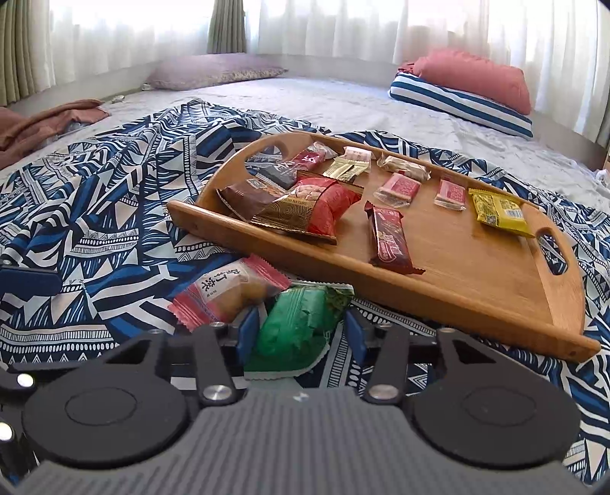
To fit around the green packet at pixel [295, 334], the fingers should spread 32 mm.
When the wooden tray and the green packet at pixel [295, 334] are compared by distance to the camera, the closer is the green packet.
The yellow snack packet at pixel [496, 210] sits 270 mm from the camera.
